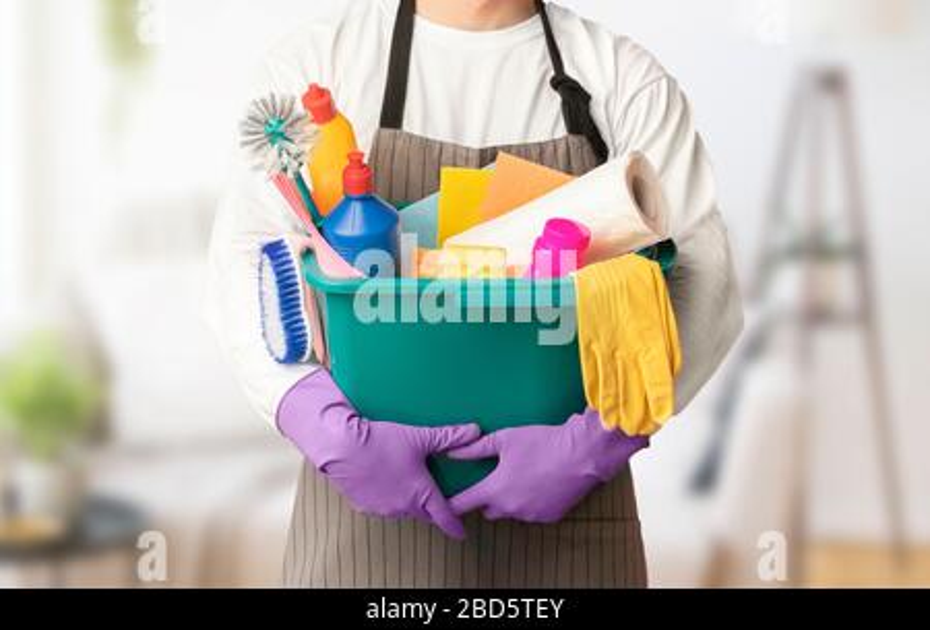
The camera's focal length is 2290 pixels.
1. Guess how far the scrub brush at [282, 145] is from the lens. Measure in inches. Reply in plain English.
In this image, the depth of the scrub brush at [282, 145] is roughly 87.5 inches.
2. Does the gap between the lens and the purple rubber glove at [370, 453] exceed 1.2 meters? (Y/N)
Y
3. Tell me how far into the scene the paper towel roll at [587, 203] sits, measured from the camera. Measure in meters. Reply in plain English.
The camera sees the paper towel roll at [587, 203] at a depth of 2.218 meters.
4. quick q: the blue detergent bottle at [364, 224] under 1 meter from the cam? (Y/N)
N
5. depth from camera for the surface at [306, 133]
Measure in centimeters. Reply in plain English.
The range from the camera to the surface at [306, 133] is 223.0 centimeters.
